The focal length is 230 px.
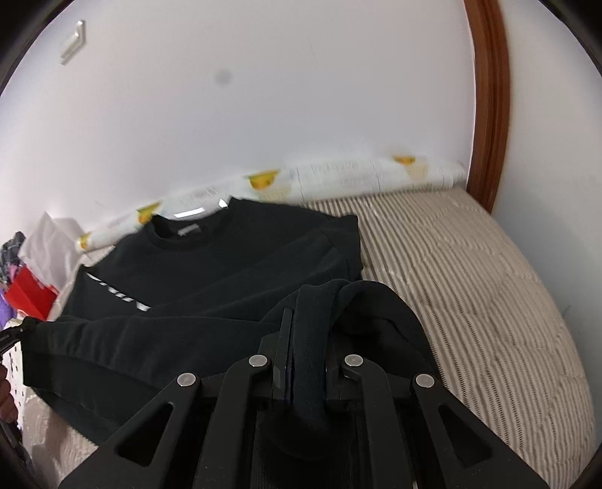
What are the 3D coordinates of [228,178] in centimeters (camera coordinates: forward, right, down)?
(38.3, -13.6, -13.8)

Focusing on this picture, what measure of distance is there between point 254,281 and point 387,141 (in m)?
0.32

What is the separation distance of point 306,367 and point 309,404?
0.58 inches

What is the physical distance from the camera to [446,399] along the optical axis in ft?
0.18

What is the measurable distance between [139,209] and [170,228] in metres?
0.15

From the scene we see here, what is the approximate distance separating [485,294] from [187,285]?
33.1 centimetres

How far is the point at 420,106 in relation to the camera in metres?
0.31

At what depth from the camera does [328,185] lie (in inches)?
13.76

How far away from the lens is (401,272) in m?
0.24

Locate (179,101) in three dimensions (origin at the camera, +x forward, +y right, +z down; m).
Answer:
(0.284, -0.210, -0.258)

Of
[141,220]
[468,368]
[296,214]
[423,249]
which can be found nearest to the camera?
[468,368]

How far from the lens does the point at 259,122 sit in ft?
1.07

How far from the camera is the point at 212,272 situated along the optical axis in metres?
0.26

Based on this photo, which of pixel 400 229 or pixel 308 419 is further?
pixel 400 229

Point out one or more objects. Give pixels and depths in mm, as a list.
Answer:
- striped bed [470,271]: 218 mm

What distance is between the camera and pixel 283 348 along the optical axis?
0.09 meters

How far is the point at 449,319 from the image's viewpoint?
184 mm

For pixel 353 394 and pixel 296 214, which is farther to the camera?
pixel 296 214
